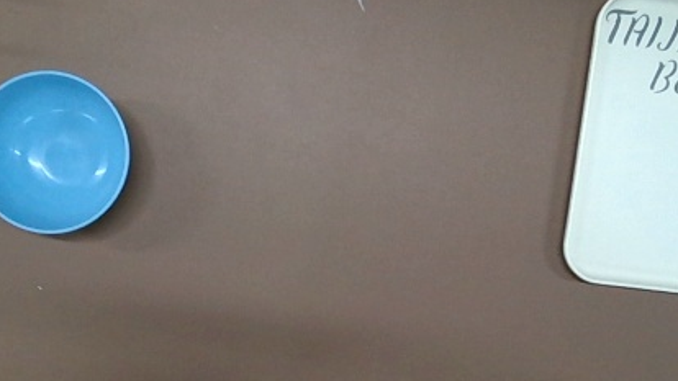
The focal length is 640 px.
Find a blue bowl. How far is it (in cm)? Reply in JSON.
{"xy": [48, 144], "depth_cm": 55.5}
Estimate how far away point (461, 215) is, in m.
0.575
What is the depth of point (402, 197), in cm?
57.4
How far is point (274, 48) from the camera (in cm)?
56.7
